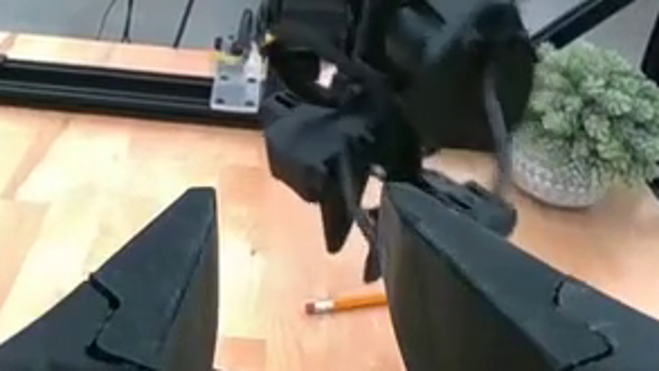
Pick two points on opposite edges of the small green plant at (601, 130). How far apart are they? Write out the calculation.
Real size ≈ 11.2 cm
Endpoints: (589, 177), (623, 56)
Apparent size = √((623 − 589)² + (177 − 56)²) = 126 px
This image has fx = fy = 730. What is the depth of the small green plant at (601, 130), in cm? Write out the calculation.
Distance = focal length × real size / apparent size = 730 × 11.2 / 126 = 64.9 cm
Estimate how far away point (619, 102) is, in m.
0.601
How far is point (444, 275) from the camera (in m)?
0.082
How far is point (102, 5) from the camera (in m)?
3.142
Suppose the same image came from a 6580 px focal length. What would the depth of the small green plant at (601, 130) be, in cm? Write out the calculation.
Distance = focal length × real size / apparent size = 6580 × 11.2 / 126 = 584.9 cm
